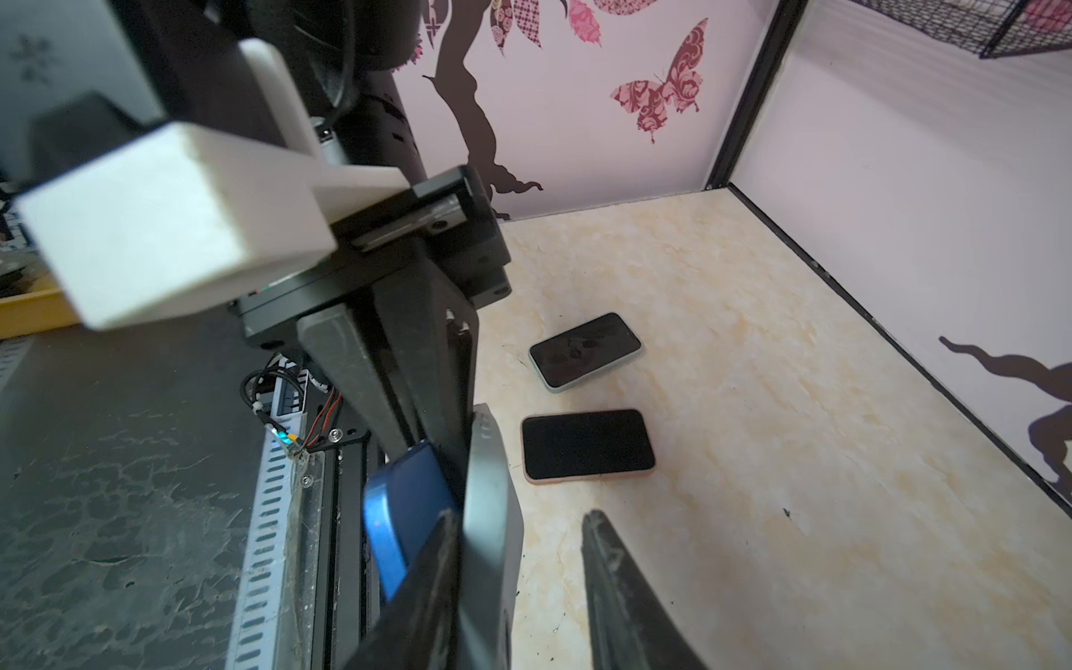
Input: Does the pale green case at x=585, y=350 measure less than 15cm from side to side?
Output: Yes.
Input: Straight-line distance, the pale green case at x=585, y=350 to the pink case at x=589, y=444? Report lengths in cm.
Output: Roughly 12.5cm.
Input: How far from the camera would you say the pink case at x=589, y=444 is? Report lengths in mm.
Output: Roughly 428mm.
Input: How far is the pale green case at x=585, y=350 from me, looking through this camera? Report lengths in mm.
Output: About 511mm.
